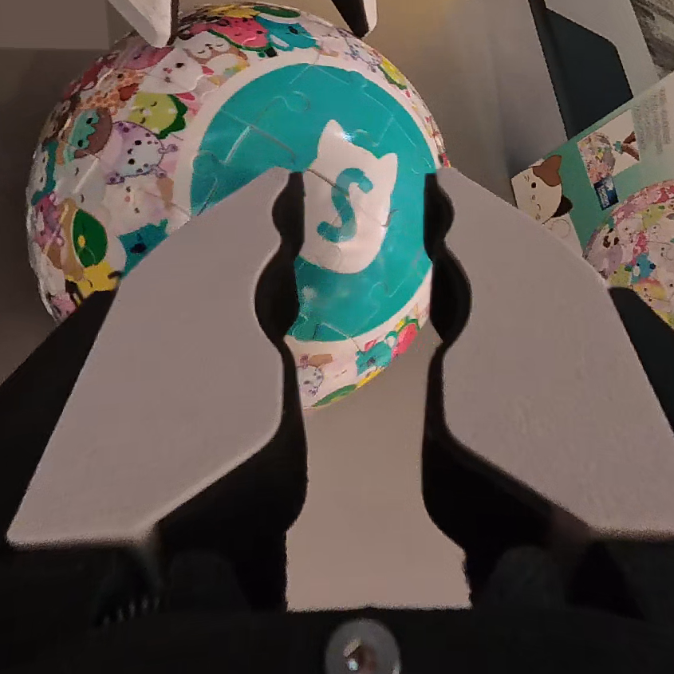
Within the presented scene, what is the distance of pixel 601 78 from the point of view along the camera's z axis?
0.511 meters

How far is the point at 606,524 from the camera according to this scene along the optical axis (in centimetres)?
6.7

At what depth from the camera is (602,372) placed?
0.081 metres

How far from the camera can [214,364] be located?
0.086 meters

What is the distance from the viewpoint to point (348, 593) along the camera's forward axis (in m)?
0.266

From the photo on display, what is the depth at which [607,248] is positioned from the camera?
0.335 meters

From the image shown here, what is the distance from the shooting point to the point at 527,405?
7.8 cm

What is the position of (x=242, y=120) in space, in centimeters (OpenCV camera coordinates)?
(-2.1, -5.1, 14.3)

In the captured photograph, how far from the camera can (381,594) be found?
0.895 feet

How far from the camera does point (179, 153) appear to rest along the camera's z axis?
143mm

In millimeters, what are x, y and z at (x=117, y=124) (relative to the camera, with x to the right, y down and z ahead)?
(-52, -52, 148)
